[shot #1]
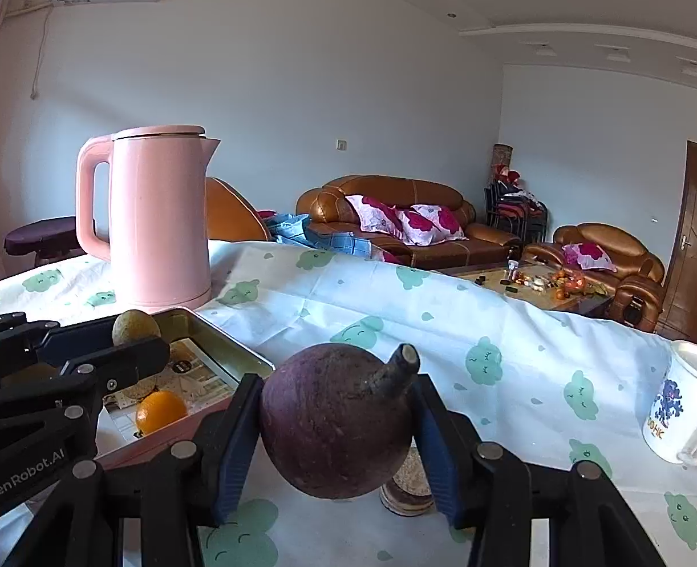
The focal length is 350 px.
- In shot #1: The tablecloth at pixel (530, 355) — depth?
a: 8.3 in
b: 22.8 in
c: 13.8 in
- c
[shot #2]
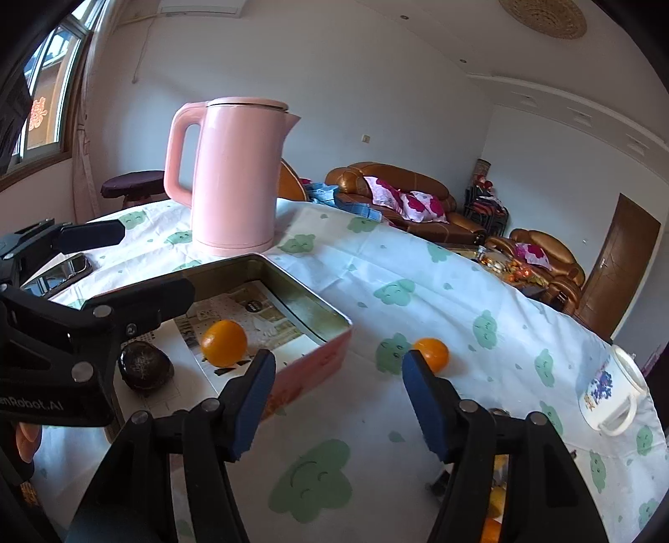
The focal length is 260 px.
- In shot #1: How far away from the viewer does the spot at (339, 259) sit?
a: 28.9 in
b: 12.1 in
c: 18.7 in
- c
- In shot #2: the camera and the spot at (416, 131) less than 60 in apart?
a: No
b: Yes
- a
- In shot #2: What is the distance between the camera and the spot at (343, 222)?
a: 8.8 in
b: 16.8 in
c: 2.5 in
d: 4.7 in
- b
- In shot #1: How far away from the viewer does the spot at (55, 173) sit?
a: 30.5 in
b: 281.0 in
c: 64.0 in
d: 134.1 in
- c
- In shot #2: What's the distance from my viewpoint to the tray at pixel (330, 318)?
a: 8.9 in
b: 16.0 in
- a
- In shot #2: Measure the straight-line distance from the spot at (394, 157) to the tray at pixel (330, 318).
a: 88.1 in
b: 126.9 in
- b
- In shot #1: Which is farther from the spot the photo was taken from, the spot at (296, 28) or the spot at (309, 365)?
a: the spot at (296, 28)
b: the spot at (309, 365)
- a
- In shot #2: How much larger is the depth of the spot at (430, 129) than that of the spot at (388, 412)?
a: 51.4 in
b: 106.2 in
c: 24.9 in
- b
